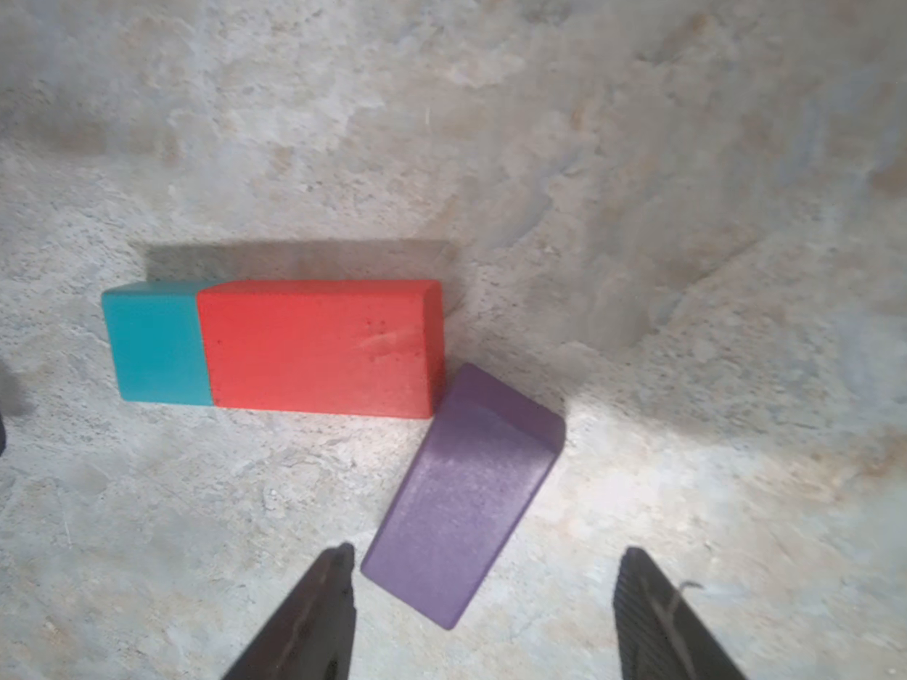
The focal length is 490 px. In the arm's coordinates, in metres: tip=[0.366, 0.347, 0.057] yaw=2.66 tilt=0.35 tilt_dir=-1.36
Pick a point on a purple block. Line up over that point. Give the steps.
Purple block: pixel (494, 440)
Spot straight below the gripper: (508, 491)
Error right in the image ≈ -0.004 m
Error up in the image ≈ 0.012 m
Image right, in the arm's axes = (cos(yaw), sin(yaw)) = (cos(2.66), sin(2.66)) = (-0.886, 0.463)
Image up, in the arm's axes = (-sin(yaw), cos(yaw)) = (-0.463, -0.886)
Move = error right × image right + error up × image up = -0.004 × (-0.886, 0.463) + 0.012 × (-0.463, -0.886) = (-0.002, -0.012) m
Goal = tip + move = (0.366, 0.347) + (-0.002, -0.012) = (0.364, 0.335) m
Length of the move = √((-0.002)² + (-0.012)²) = 0.012 m
Already lined up (within 0.02 m)? 0.012 < 0.02, so yes
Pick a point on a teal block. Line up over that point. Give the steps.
Teal block: pixel (150, 310)
Spot straight below the gripper: (508, 491)
Error right in the image ≈ -0.095 m
Error up in the image ≈ 0.036 m
Image right, in the arm's axes = (cos(yaw), sin(yaw)) = (cos(2.66), sin(2.66)) = (-0.886, 0.463)
Image up, in the arm's axes = (-sin(yaw), cos(yaw)) = (-0.463, -0.886)
Move = error right × image right + error up × image up = -0.095 × (-0.886, 0.463) + 0.036 × (-0.463, -0.886) = (0.068, -0.076) m
Goal = tip + move = (0.366, 0.347) + (0.068, -0.076) = (0.434, 0.271) m
Length of the move = √(0.068² + (-0.076)²) = 0.102 m
Already lined up (within 0.02 m)? 0.102 ≥ 0.02, so no
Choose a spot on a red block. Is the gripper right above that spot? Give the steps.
Red block: pixel (310, 347)
Spot straight below the gripper: (508, 491)
Error right in the image ≈ -0.050 m
Error up in the image ≈ 0.030 m
Image right, in the arm's axes = (cos(yaw), sin(yaw)) = (cos(2.66), sin(2.66)) = (-0.886, 0.463)
Image up, in the arm's axes = (-sin(yaw), cos(yaw)) = (-0.463, -0.886)
Move = error right × image right + error up × image up = -0.050 × (-0.886, 0.463) + 0.030 × (-0.463, -0.886) = (0.030, -0.050) m
Goal = tip + move = (0.366, 0.347) + (0.030, -0.050) = (0.396, 0.297) m
Length of the move = √(0.030² + (-0.050)²) = 0.058 m
Lined up (within 0.02 m)? 0.058 ≥ 0.02, so no
